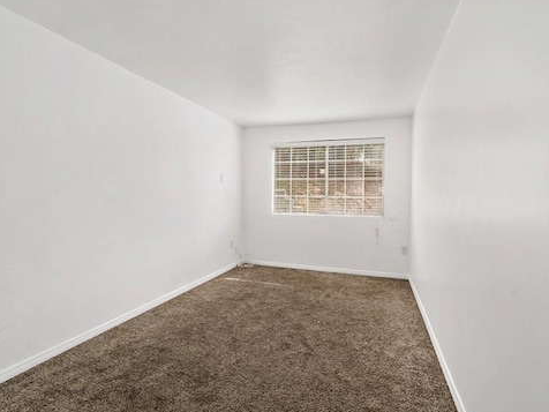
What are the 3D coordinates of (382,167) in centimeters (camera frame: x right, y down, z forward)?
(162, -57, 476)

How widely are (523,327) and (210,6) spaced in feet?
7.16

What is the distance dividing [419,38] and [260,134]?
3314mm

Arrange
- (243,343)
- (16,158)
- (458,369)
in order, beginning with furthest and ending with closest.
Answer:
(243,343), (16,158), (458,369)

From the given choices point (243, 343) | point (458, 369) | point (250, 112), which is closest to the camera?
point (458, 369)

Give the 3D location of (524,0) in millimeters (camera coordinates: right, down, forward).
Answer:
(838, -689, 1022)

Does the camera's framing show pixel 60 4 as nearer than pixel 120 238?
Yes

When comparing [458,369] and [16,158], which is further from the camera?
[16,158]

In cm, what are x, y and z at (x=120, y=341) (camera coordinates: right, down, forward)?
(-122, 107, 272)

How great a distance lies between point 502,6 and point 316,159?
394 cm

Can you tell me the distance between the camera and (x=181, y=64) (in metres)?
2.84

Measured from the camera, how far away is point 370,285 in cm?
423

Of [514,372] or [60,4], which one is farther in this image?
[60,4]

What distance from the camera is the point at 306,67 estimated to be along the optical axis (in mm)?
2828

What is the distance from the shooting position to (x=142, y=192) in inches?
129

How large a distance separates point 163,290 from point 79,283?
1073mm

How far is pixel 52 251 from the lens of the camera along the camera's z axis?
243 cm

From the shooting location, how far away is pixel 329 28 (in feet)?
7.02

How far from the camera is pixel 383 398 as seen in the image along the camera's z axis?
190 cm

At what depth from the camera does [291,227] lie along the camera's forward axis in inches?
205

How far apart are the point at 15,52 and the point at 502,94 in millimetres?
2749

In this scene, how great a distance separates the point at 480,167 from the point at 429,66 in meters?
1.71

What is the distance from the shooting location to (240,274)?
4.79 metres
